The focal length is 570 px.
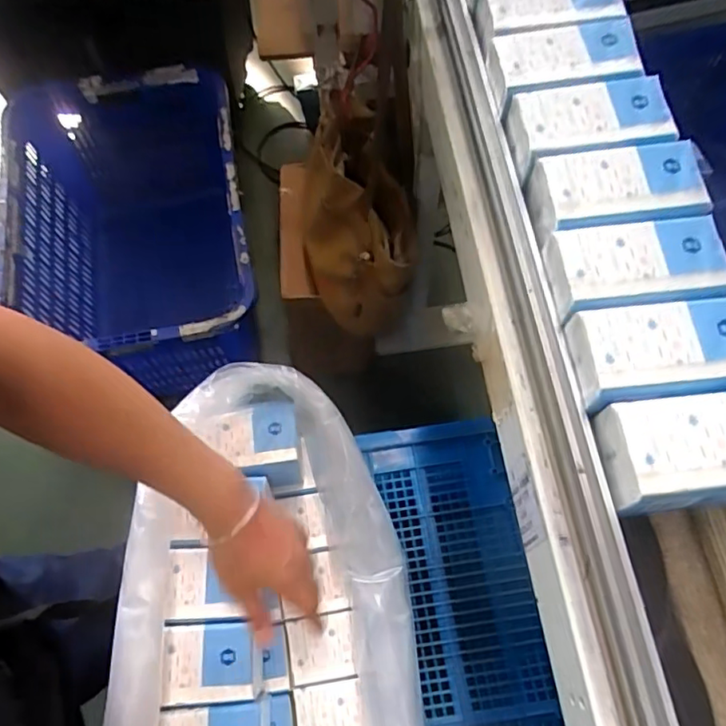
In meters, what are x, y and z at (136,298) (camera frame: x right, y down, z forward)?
(-0.643, -0.181, 1.627)

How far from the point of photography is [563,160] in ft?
1.539

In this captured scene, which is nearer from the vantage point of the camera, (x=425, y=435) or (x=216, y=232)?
(x=425, y=435)

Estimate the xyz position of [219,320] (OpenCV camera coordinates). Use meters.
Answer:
(-0.268, -0.077, 1.066)

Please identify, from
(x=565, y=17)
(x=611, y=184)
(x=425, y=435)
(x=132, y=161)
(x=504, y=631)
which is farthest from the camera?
(x=132, y=161)

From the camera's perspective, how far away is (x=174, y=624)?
19.80 inches

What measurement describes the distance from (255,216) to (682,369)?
4.146ft

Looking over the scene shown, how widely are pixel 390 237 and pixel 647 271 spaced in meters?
0.501

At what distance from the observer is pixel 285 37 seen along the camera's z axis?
1.118 metres

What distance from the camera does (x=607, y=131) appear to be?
48.1cm

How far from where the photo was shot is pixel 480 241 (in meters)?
0.550

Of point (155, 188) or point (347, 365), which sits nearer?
point (347, 365)

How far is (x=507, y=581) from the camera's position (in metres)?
0.765

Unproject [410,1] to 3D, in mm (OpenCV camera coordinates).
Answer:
(55, -420, 698)

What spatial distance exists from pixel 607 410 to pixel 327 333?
2.999 ft

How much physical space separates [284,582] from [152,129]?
4.214 ft

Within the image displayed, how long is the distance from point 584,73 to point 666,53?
4.414ft

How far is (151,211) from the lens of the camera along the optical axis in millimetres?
1544

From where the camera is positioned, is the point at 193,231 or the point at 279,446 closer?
the point at 279,446

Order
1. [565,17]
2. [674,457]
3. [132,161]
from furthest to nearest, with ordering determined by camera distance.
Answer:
1. [132,161]
2. [565,17]
3. [674,457]

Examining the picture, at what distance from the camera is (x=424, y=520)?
0.807 m

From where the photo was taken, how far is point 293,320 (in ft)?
4.263

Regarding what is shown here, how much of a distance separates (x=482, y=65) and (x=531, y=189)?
0.163 meters
